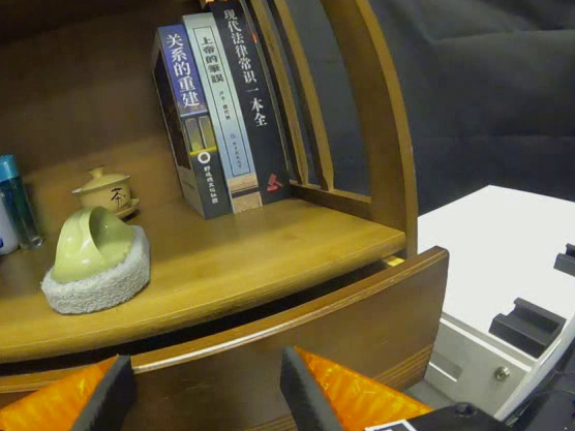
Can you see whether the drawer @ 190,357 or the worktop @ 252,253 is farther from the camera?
The worktop.

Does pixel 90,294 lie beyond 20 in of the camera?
No.

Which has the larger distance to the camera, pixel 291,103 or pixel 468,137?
Pixel 468,137.

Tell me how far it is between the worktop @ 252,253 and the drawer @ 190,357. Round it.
5 in.

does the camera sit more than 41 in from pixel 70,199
No.

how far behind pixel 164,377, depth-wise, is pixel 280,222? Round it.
7 in.

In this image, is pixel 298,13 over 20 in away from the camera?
Yes.

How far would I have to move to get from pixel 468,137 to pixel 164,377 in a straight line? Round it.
46 in.

